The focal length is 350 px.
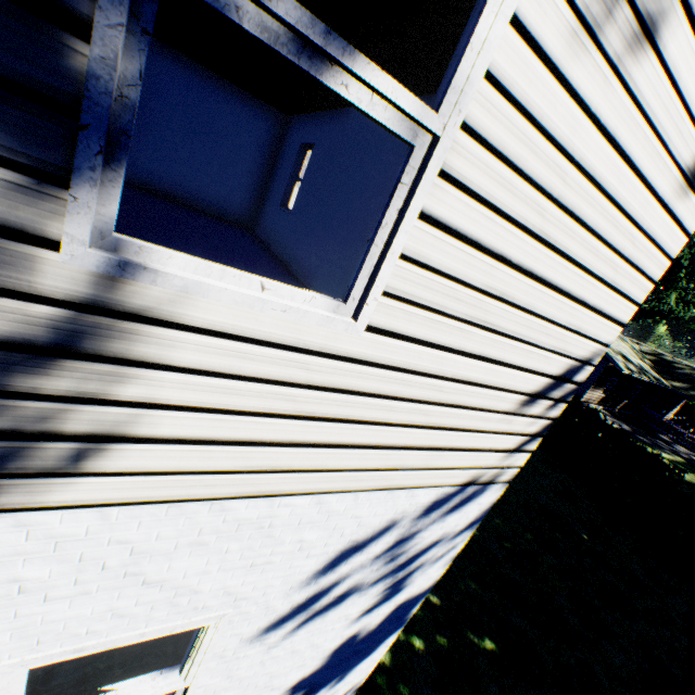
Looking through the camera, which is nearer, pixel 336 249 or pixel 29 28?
pixel 29 28

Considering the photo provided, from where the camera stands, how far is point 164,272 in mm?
1071

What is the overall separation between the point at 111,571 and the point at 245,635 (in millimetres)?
1268

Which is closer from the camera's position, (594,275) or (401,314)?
(401,314)

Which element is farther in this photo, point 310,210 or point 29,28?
point 310,210

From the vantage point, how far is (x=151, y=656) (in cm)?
375

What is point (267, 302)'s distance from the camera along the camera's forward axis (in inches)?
49.6

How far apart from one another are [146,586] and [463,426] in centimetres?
194

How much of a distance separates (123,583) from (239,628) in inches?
39.9

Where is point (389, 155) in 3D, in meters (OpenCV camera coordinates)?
(0.61, -2.78, 5.05)

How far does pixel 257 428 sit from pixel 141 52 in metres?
1.29

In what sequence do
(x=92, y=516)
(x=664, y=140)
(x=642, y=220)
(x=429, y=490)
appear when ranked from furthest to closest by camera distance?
(x=429, y=490)
(x=642, y=220)
(x=664, y=140)
(x=92, y=516)

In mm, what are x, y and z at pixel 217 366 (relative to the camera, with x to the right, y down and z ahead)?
(-491, 72, 1313)

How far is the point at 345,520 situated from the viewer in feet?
7.17

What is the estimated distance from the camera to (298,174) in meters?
8.59

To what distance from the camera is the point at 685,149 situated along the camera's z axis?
1843 mm

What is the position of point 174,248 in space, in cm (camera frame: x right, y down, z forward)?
(-260, -149, 521)

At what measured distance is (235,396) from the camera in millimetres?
1410

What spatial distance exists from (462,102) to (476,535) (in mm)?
8573

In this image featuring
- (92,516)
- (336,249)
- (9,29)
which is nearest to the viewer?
(9,29)

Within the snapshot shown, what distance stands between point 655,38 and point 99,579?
333 cm

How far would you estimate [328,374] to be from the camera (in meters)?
1.56

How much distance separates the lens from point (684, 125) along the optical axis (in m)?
1.75
